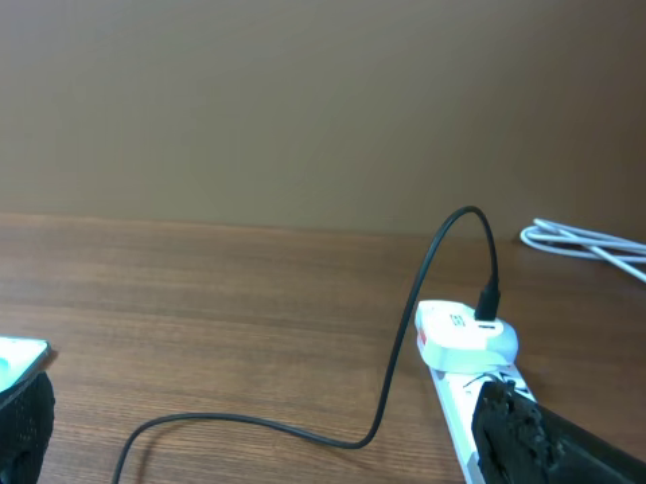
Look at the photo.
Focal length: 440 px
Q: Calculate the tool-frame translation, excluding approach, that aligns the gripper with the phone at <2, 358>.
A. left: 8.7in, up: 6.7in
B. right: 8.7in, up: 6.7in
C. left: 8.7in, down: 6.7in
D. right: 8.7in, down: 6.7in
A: C
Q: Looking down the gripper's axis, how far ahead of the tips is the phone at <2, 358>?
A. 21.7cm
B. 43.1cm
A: A
